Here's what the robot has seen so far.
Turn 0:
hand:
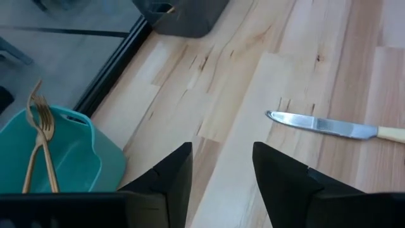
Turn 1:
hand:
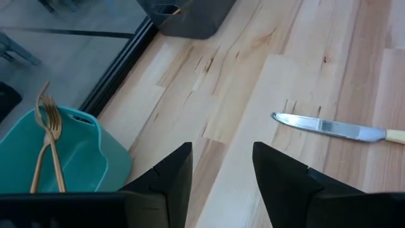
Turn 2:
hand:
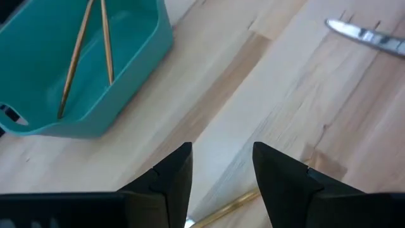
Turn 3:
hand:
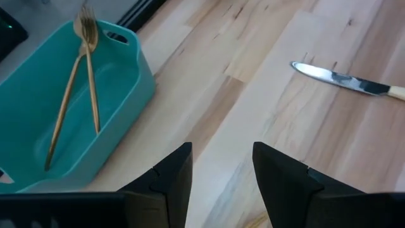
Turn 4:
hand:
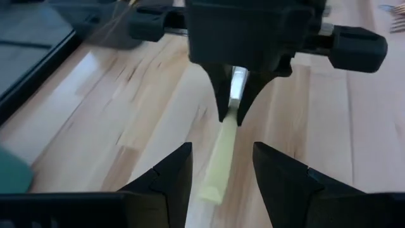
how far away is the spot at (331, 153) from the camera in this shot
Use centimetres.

20.9

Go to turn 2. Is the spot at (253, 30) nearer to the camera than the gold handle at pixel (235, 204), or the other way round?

gold handle at pixel (235, 204)

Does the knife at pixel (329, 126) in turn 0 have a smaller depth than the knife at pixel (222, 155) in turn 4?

nope

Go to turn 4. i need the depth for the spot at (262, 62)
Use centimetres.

9.8

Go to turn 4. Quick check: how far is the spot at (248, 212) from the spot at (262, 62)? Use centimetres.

14.8

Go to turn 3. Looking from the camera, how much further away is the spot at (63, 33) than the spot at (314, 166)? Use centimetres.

6.2

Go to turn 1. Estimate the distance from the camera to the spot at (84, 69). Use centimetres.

190.6

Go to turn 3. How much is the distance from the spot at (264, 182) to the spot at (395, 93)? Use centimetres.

22.6

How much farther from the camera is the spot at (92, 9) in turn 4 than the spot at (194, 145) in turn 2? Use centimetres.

7.5

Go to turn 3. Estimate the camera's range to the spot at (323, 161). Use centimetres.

20.9

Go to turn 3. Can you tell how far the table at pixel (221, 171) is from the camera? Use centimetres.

22.6

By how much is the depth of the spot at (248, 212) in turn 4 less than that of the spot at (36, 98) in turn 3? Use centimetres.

8.3

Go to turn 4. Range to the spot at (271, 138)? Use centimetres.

22.7

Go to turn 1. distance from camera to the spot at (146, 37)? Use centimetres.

38.3

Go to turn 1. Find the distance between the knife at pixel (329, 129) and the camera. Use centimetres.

21.5

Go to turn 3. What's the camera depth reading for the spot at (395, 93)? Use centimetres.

21.7

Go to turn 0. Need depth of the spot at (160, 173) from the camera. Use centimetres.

7.0

